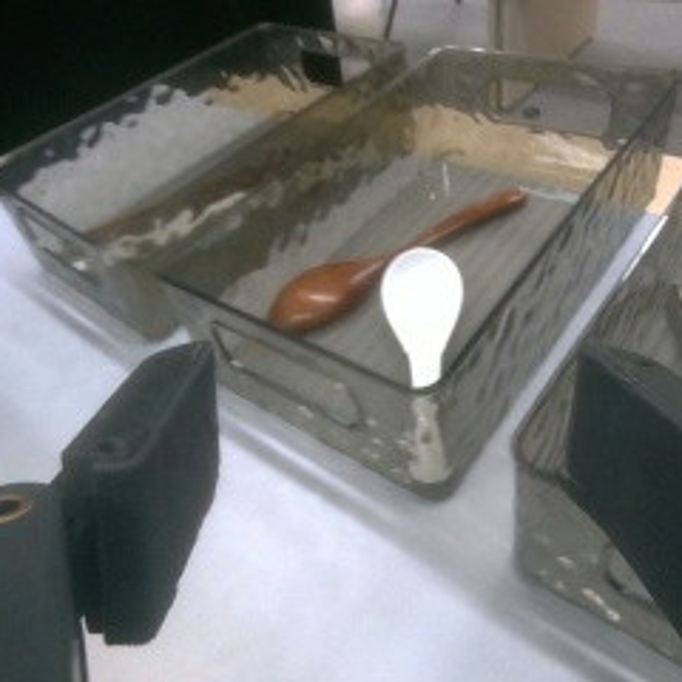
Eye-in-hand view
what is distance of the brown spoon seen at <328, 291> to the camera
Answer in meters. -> It's about 0.346 meters away.
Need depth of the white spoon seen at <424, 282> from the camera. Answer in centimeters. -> Depth: 33.0 centimeters.
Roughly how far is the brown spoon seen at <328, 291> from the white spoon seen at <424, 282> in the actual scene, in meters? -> Roughly 0.054 meters.
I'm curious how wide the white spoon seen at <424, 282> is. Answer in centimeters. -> Probably around 3.7 centimeters.
